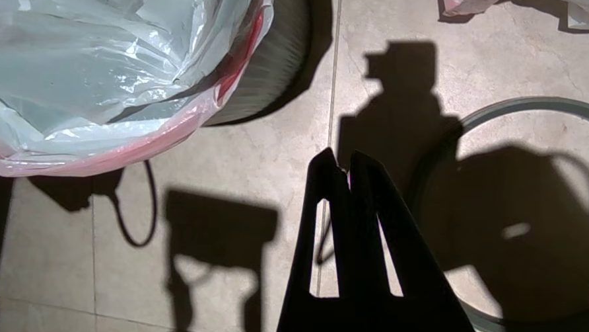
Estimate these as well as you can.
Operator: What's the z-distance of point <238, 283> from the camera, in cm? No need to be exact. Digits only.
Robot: 53
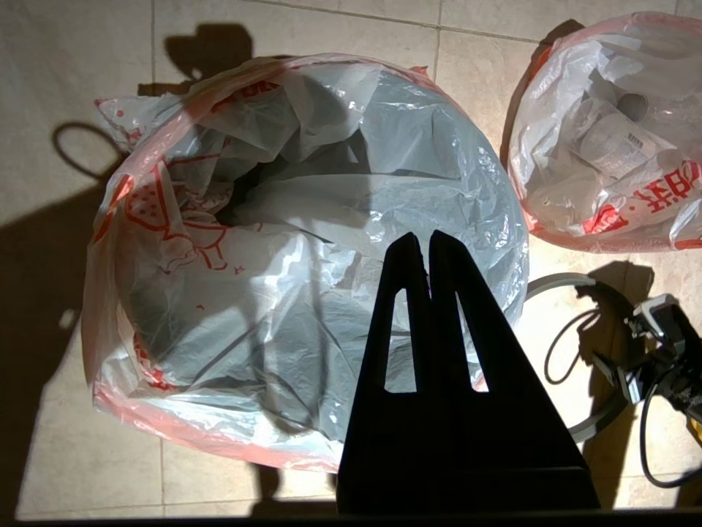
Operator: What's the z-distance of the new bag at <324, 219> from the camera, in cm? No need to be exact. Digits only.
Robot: 34
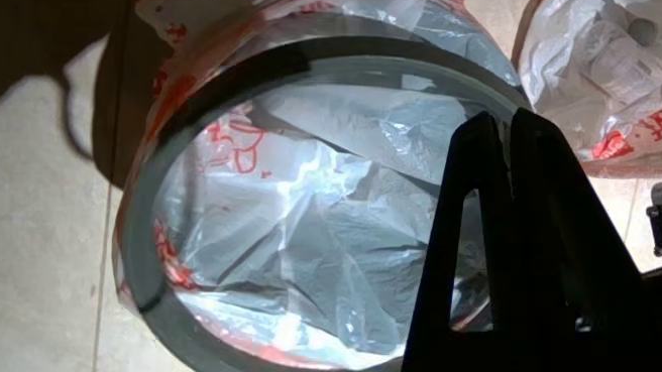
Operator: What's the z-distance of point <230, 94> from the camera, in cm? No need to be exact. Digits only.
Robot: 34
